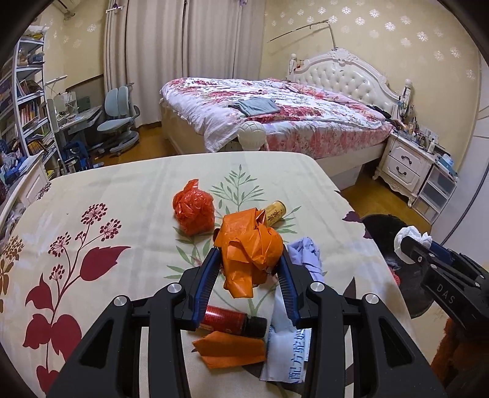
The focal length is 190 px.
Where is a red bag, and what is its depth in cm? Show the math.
Pixel: (192, 203)
Edge pixels: (174, 212), (212, 202)
Span in pixels = √((212 - 174)² + (212 - 202)²) = 39 px
Real span ≈ 4.7 cm
Distance from the camera = focal length × real span / span in pixels = 190 × 4.7 / 39 = 22.9 cm
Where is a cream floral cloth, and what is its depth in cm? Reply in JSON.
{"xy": [101, 234], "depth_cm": 21.2}
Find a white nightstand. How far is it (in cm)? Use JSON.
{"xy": [405, 166], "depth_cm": 125.5}
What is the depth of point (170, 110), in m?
1.325
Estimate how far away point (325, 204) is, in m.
0.292
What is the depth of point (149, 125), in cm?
236.4
